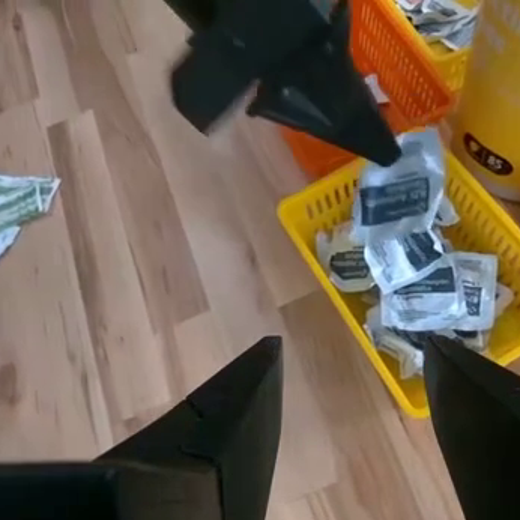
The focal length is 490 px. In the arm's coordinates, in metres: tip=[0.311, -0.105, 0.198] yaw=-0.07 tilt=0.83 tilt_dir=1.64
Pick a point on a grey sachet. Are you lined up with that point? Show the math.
Grey sachet: at (400, 190)
Spot straight below the gripper: (382, 451)
Error right in the picture ≈ 0.018 m
Error up in the picture ≈ 0.112 m
Picture right, in the arm's axes = (cos(yaw), sin(yaw)) = (cos(-0.07), sin(-0.07)) = (0.998, -0.070)
Picture up, in the arm's axes = (-sin(yaw), cos(yaw)) = (0.070, 0.998)
Move = error right · picture right + error up · picture up = 0.018 · (0.998, -0.070) + 0.112 · (0.070, 0.998) = (0.026, 0.111) m
Target = tip + move = (0.311, -0.105) + (0.026, 0.111) = (0.337, 0.006) m
Distance to move = √(0.026² + 0.111²) = 0.114 m
Lined up (within 0.02 m)? 0.114 ≥ 0.02, so no
